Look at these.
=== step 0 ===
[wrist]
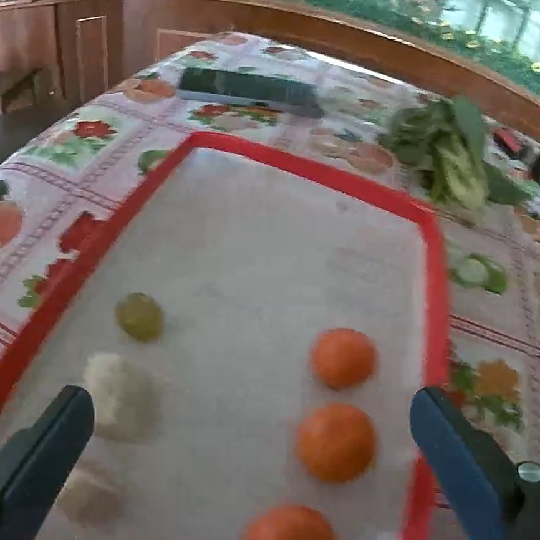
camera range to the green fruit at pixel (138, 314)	188 mm
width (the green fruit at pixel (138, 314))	25 mm
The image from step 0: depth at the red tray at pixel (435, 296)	221 mm
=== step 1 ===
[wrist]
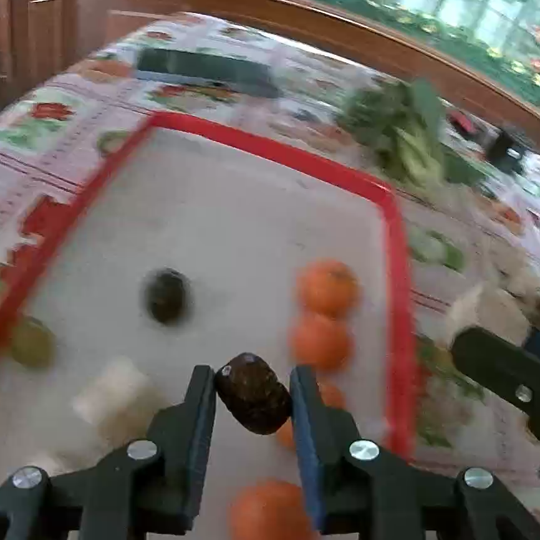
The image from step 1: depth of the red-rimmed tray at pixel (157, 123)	276 mm
